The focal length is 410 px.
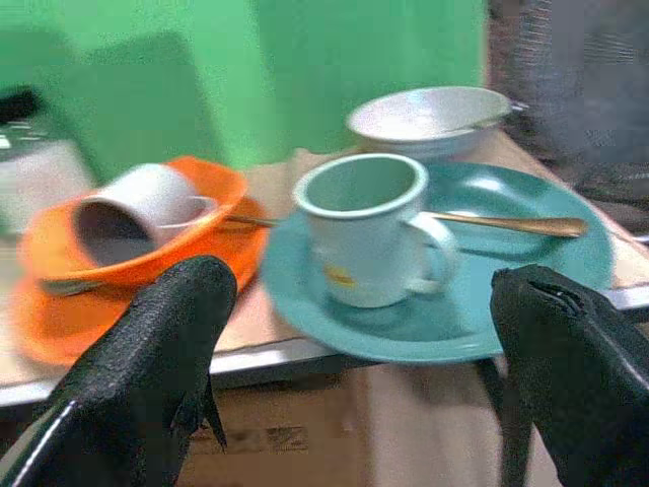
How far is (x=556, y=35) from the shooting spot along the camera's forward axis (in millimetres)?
578

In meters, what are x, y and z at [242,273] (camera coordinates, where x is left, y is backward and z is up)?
(0.065, -0.317, -0.023)

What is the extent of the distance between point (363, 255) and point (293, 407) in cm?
29.7

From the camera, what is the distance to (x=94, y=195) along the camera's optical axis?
0.999 ft

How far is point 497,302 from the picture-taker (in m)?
0.096

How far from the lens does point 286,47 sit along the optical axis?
1.492 ft

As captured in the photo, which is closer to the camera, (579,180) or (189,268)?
(189,268)

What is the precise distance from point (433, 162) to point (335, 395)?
282mm

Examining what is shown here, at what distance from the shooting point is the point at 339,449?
530mm

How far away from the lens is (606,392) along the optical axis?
63 millimetres

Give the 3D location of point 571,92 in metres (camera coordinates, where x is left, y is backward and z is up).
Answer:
(-0.361, -0.604, 0.223)

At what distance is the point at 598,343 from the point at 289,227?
0.282 meters

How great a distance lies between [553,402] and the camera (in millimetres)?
74

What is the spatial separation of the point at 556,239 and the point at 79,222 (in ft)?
1.157

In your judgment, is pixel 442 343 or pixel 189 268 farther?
pixel 442 343

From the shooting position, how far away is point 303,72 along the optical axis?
1.538 ft

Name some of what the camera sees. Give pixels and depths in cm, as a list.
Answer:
- mug (365,238): 23.9 cm

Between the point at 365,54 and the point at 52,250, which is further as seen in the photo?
the point at 365,54
